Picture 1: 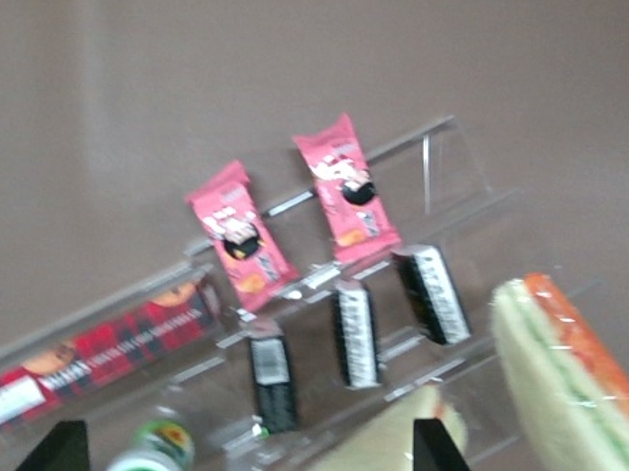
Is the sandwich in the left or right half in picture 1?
right
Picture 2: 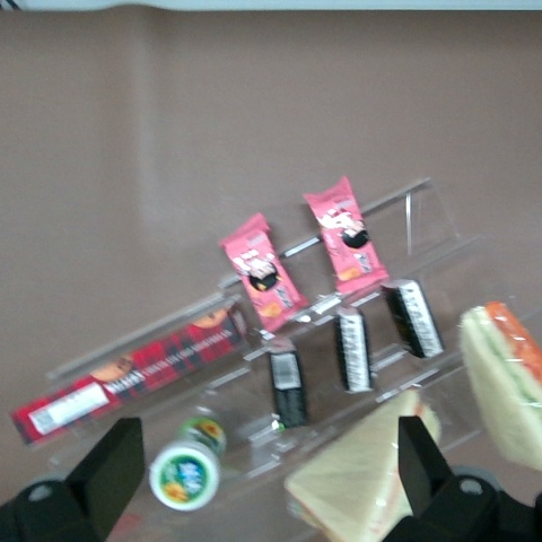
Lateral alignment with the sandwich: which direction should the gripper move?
right
